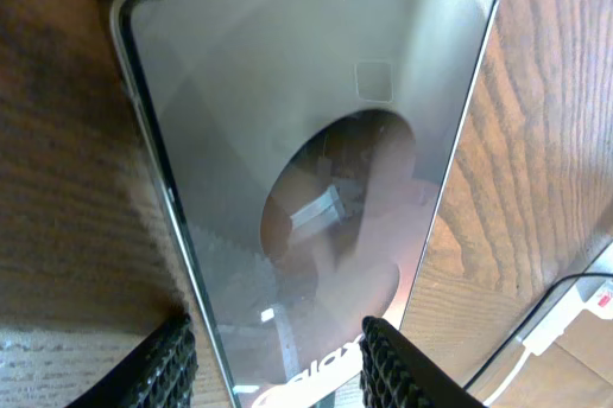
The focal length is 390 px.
finger alignment to the phone (centimetres; use signs: + is right and down): +0.3, -6.1
range to the phone (centimetres): 6.8
